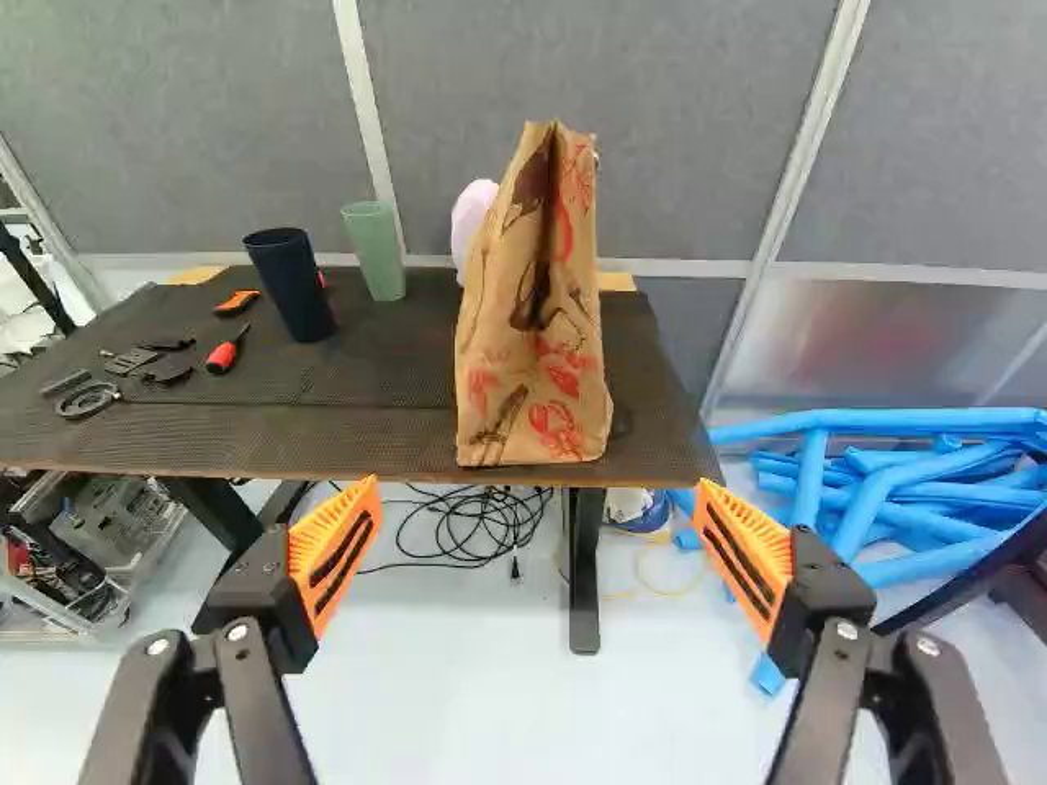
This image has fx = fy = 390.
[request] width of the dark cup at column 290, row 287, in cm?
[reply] 8.7
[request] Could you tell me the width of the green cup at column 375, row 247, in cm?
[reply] 7.7
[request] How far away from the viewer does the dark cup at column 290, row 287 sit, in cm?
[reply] 60.4
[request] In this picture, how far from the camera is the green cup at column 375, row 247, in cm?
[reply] 70.8
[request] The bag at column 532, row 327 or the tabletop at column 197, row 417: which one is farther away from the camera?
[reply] tabletop
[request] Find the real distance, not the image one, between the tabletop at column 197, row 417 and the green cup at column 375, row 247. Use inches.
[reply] 15.5
